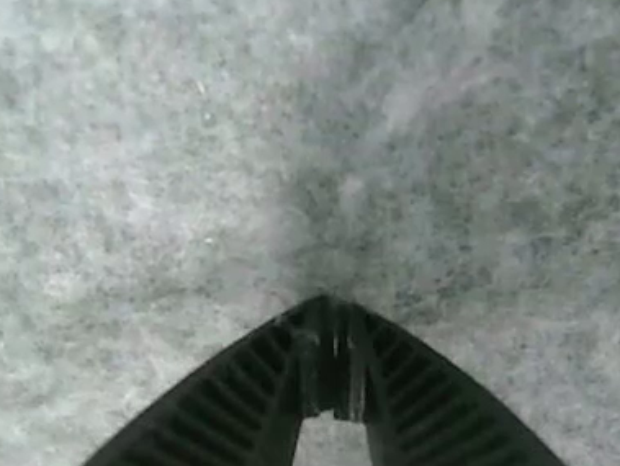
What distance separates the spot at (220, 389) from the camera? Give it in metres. 0.102
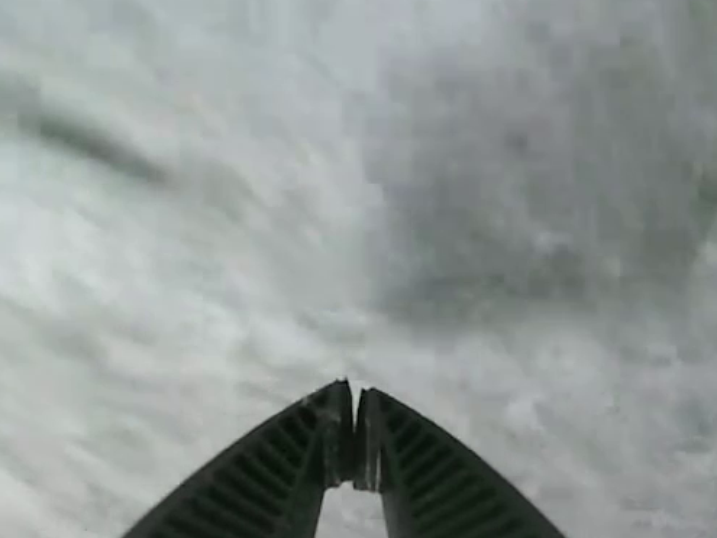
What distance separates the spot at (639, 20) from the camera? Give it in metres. 0.111
